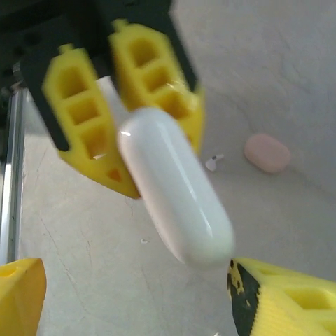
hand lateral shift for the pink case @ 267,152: Right 180 mm
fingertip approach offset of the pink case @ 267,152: 274 mm
